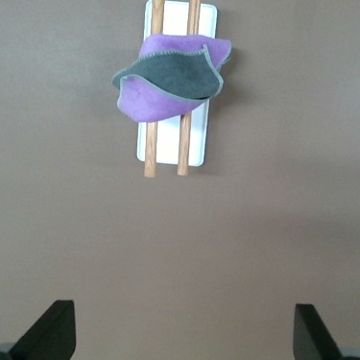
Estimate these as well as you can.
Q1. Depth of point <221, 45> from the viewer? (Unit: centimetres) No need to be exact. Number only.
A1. 48

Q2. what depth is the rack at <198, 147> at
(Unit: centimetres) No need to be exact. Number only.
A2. 58

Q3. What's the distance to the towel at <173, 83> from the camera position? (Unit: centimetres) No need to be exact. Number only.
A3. 44

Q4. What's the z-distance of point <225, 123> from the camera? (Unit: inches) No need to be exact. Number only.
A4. 23

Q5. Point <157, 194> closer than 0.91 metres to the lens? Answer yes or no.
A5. yes

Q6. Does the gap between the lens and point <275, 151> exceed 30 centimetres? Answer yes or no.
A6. yes

